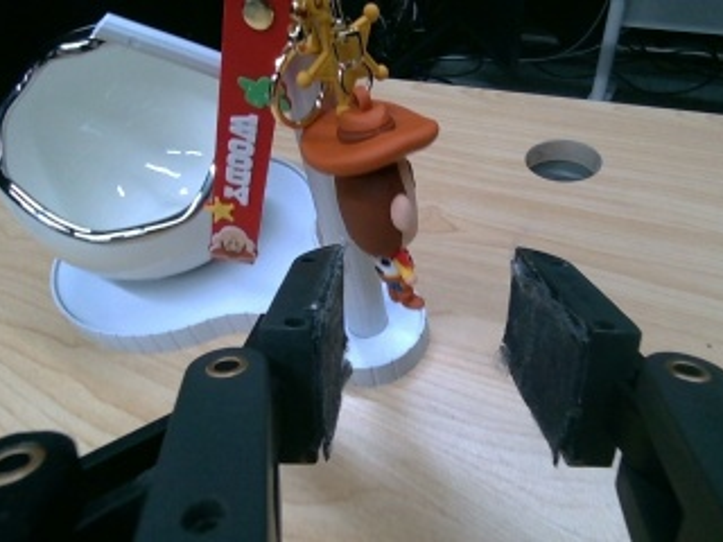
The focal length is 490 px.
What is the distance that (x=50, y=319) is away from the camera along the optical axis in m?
0.301

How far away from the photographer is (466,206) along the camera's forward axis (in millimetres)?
310

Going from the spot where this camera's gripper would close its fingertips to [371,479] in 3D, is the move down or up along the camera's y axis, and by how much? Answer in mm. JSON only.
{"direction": "down", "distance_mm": 79}

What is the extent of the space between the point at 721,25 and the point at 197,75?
1463 mm

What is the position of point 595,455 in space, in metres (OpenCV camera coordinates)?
(0.038, 0.030, 0.077)

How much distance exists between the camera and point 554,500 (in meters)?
0.184

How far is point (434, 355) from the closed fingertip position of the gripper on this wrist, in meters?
0.132

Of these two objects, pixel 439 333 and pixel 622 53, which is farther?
pixel 622 53

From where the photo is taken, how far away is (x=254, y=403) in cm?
6.3

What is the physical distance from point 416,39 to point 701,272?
5.464 ft

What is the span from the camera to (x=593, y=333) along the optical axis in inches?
2.78

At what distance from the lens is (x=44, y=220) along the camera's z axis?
0.231m

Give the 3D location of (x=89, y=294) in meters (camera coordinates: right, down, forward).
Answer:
(-0.155, 0.014, 0.289)

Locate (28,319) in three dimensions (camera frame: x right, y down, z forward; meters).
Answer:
(-0.200, 0.029, 0.304)

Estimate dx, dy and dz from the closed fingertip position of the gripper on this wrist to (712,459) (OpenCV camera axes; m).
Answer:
(0.023, 0.014, -0.060)

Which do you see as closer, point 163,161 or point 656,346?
point 656,346

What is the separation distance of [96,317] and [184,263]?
0.207ft

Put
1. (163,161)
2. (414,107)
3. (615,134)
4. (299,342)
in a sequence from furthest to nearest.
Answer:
(414,107) > (615,134) > (163,161) > (299,342)

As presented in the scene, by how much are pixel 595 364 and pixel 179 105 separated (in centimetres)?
29.1

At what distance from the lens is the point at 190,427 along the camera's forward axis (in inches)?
2.33

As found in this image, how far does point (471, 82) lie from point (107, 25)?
1.727 m

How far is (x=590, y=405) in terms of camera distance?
74mm

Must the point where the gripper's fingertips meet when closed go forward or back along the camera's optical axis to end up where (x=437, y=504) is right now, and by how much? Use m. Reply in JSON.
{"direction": "forward", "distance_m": 0.079}

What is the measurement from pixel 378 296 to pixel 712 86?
175.6 centimetres

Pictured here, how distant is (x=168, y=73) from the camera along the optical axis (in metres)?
0.276

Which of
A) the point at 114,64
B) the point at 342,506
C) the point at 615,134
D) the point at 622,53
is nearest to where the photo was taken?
the point at 342,506

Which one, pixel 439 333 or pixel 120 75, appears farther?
pixel 120 75
